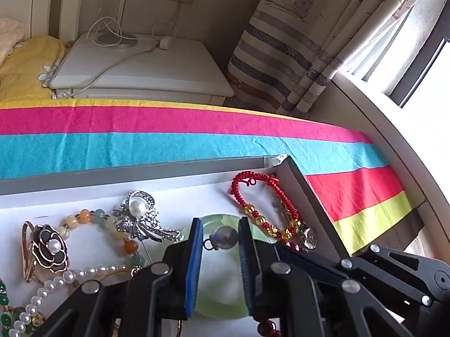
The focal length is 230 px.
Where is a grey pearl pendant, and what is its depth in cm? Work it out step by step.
Position in the image: (226, 237)
Edge pixels: (223, 225), (223, 249)
Size in the image = 249 - 225 = 24 px
Physical size: about 1.3 cm
Depth = focal length * physical size / size in the image = 230 * 1.3 / 24 = 12.5 cm
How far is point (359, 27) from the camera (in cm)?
39.0
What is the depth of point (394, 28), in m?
0.437
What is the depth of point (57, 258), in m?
0.103
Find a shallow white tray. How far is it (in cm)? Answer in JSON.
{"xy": [110, 177], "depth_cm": 15.1}
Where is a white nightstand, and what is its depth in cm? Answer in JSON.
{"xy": [147, 69], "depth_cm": 58.6}
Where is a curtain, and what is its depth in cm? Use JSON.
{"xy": [315, 36], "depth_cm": 57.6}
